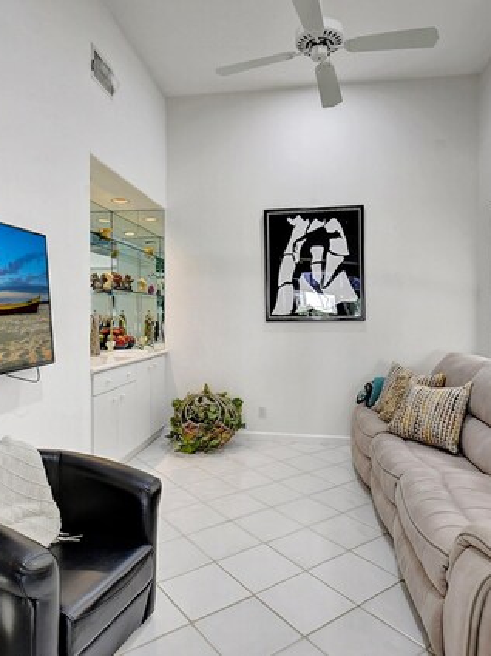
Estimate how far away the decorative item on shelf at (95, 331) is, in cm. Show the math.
Endpoints: (94, 313), (94, 355)
True span ≈ 35.6 cm
Span in the image = 355 − 313 = 42 px
Focal length ≈ 430 px
Distance = focal length × true span / span in the image = 430 × 35.6 / 42 = 364.5 cm
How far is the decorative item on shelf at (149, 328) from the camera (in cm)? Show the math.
Endpoints: (150, 311), (148, 344)
True span ≈ 38.5 cm
Span in the image = √((150 − 148)² + (344 − 311)²) = 33 px
Distance = focal length × true span / span in the image = 430 × 38.5 / 33 = 501.7 cm
